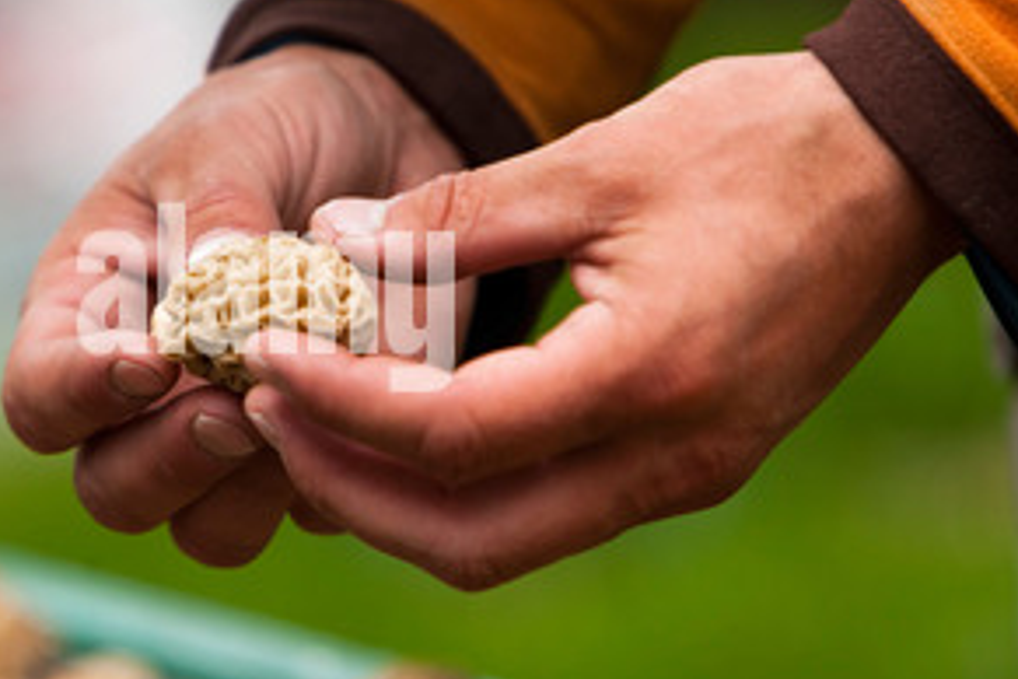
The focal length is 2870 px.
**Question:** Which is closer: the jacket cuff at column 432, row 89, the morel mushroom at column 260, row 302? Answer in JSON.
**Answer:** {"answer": "morel mushroom"}

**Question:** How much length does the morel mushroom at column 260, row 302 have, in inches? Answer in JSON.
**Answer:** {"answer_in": 1.8}

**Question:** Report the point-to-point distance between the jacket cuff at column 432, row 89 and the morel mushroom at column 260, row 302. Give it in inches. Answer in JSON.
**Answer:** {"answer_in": 4.4}

